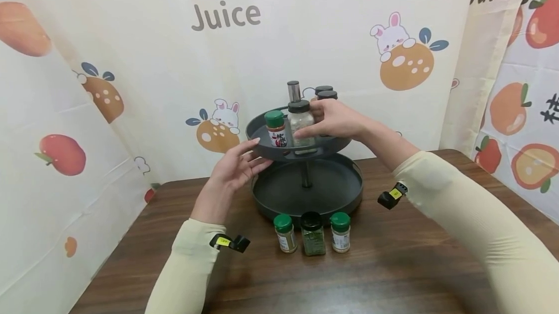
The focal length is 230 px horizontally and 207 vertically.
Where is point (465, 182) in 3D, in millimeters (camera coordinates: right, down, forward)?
(260, 39, 307)

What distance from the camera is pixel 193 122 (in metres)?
0.67

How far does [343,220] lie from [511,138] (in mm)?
493

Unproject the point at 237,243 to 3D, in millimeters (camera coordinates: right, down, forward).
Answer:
(-72, 167, 406)

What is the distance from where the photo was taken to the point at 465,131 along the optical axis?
2.187ft

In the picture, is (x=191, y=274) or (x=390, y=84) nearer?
(x=191, y=274)

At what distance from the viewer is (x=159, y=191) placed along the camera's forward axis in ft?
2.62

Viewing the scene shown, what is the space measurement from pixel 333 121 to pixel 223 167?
22.0 centimetres

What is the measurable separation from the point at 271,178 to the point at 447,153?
1.869 ft

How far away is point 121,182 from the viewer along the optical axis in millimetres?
644

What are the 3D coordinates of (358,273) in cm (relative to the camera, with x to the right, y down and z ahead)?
(15.3, 25.0, 43.7)

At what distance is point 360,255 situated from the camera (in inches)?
18.56

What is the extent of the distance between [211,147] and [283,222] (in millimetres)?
391

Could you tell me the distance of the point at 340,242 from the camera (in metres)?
0.46

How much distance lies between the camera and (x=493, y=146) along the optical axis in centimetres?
58.1

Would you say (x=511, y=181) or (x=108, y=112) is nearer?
(x=511, y=181)

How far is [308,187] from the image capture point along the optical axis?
0.64m

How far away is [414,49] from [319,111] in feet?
1.12

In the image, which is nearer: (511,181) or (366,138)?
(366,138)

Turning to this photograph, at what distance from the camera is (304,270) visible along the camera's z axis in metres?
0.46

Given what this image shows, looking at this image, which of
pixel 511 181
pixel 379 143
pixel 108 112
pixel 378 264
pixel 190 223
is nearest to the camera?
pixel 379 143

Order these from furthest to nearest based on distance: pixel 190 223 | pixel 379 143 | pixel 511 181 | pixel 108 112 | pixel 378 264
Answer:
1. pixel 108 112
2. pixel 511 181
3. pixel 378 264
4. pixel 190 223
5. pixel 379 143

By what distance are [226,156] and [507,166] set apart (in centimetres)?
68.4
